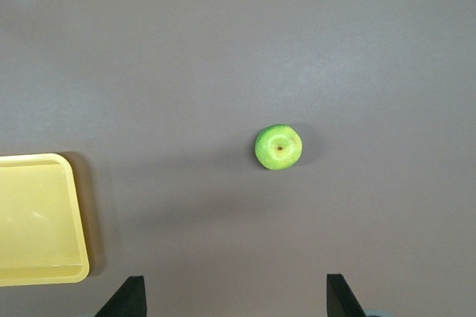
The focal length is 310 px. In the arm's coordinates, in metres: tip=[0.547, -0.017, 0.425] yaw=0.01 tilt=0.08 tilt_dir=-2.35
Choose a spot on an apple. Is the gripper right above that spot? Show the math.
Apple: at (278, 148)
Spot straight below the gripper: (262, 161)
Offset right in the image ≈ 0.030 m
Offset up in the image ≈ 0.031 m
Image right, in the arm's axes = (cos(yaw), sin(yaw)) = (cos(0.01), sin(0.01)) = (1.000, 0.010)
Image up, in the arm's axes = (-sin(yaw), cos(yaw)) = (-0.010, 1.000)
Move = offset right × image right + offset up × image up = 0.030 × (1.000, 0.010) + 0.031 × (-0.010, 1.000) = (0.030, 0.031) m
New position = tip + move = (0.547, -0.017) + (0.030, 0.031) = (0.577, 0.014) m
Distance to move = √(0.030² + 0.031²) = 0.043 m
Lined up (within 0.02 m)? 0.043 ≥ 0.02, so no
